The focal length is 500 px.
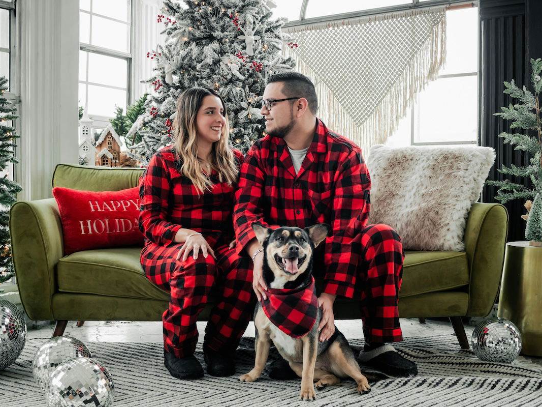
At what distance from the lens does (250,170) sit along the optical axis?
210 cm

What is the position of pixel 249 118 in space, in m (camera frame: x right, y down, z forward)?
(-0.16, -0.63, 3.72)

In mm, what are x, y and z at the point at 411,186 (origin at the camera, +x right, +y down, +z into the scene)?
(713, -84, 2564)

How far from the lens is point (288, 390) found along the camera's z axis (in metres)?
1.81

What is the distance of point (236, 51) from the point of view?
3.77m

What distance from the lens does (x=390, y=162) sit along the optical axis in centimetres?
268

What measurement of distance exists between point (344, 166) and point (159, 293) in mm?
922

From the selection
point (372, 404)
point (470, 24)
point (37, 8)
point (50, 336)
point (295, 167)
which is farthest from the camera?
point (470, 24)

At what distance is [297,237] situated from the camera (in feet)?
5.50

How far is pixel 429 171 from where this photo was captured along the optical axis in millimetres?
2566

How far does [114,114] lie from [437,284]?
408cm

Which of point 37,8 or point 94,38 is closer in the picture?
point 37,8

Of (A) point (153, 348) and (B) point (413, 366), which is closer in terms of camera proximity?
(B) point (413, 366)

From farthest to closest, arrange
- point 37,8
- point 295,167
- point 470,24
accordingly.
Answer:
point 470,24, point 37,8, point 295,167

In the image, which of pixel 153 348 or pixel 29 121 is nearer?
pixel 153 348

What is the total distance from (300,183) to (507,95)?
2041 mm

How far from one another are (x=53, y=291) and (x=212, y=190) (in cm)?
81

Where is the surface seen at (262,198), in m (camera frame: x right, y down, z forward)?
(-0.03, -0.02, 2.13)

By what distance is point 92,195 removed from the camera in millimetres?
2474

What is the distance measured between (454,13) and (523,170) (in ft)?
8.17

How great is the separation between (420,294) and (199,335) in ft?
3.88

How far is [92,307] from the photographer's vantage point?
2.16 m

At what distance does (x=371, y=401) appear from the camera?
5.58 ft
